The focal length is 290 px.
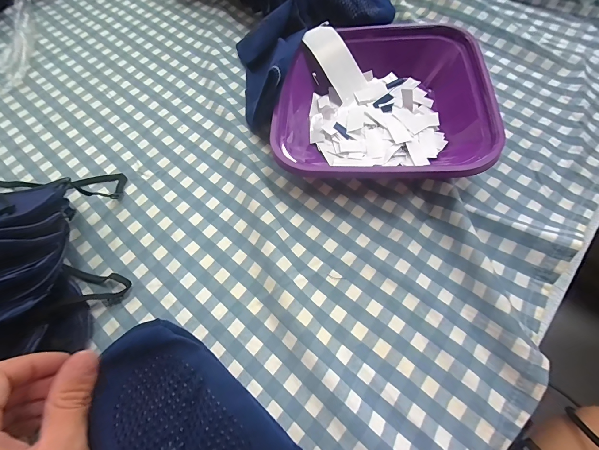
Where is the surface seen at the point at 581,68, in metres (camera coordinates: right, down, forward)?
(0.301, -0.167, 0.312)

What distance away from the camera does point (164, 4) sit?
0.419m

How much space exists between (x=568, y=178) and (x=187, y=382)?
347mm

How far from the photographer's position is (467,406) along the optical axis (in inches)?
7.28

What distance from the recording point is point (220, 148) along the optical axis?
0.289 m

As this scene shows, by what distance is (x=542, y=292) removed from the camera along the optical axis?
8.43 inches

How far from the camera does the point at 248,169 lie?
266 mm

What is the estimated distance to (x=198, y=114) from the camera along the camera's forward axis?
0.314 meters

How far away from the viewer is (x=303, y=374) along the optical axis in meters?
0.196

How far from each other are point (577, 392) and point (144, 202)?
1.384 m

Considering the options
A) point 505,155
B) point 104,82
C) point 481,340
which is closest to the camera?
point 481,340

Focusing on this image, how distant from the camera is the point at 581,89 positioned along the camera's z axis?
303mm

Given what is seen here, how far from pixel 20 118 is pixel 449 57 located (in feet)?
1.515

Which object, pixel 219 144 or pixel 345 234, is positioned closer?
pixel 345 234

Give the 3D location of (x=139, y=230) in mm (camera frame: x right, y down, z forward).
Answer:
(-139, 5, 255)

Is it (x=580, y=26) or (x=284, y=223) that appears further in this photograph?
(x=580, y=26)

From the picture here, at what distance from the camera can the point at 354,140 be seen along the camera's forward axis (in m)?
0.275

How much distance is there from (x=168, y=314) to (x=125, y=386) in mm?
51

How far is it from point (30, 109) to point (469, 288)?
48.1 centimetres

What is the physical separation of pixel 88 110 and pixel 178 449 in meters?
0.345

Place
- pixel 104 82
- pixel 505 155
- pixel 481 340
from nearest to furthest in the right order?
pixel 481 340
pixel 505 155
pixel 104 82

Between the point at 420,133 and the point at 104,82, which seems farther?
the point at 104,82

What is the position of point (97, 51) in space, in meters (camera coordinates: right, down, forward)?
(-0.258, -0.222, 0.374)
